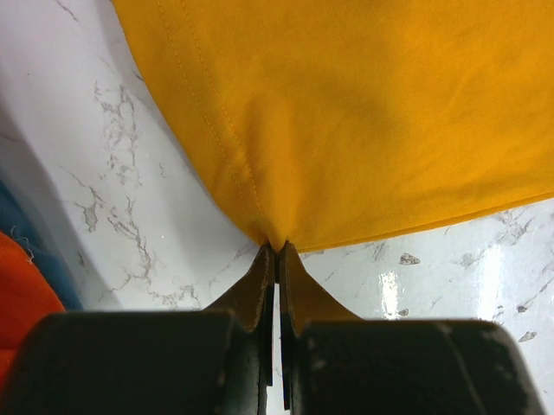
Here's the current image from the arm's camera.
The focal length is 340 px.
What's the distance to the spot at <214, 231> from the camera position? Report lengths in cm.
14.6 cm
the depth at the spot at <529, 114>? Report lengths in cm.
13.6 cm
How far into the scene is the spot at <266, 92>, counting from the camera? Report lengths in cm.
12.4 cm
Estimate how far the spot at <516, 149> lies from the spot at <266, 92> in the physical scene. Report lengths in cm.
10.7 cm
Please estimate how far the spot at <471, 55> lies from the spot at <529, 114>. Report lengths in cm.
3.7 cm
